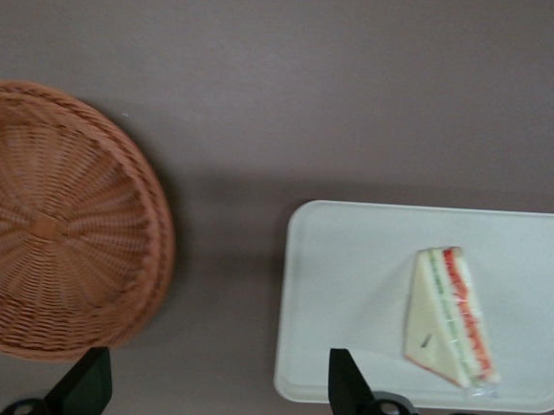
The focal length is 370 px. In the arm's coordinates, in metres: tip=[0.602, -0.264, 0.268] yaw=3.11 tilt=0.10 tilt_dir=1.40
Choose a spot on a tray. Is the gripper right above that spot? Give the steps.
Tray: at (350, 251)
Spot straight below the gripper: (241, 218)
Error right in the image: about 0.125 m
Error up in the image: about -0.040 m
Image right, in the arm's axes = (cos(yaw), sin(yaw)) = (cos(3.11), sin(3.11)) = (-1.000, 0.032)
Image up, in the arm's axes = (-sin(yaw), cos(yaw)) = (-0.032, -1.000)
Move = error right * image right + error up * image up = 0.125 * (-1.000, 0.032) + (-0.040) * (-0.032, -1.000) = (-0.124, 0.044) m
Goal = tip + move = (0.602, -0.264) + (-0.124, 0.044) = (0.478, -0.220) m
Distance to move = sqrt((-0.124)^2 + 0.044^2) = 0.132 m
Lined up (within 0.02 m)? 0.132 >= 0.02, so no
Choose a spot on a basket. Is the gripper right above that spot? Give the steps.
Basket: at (57, 229)
Spot straight below the gripper: (241, 218)
Error right in the image: about -0.203 m
Error up in the image: about -0.007 m
Image right, in the arm's axes = (cos(yaw), sin(yaw)) = (cos(3.11), sin(3.11)) = (-1.000, 0.032)
Image up, in the arm's axes = (-sin(yaw), cos(yaw)) = (-0.032, -1.000)
Move = error right * image right + error up * image up = -0.203 * (-1.000, 0.032) + (-0.007) * (-0.032, -1.000) = (0.203, 0.001) m
Goal = tip + move = (0.602, -0.264) + (0.203, 0.001) = (0.805, -0.263) m
Distance to move = sqrt(0.203^2 + 0.001^2) = 0.203 m
Lined up (within 0.02 m)? 0.203 >= 0.02, so no
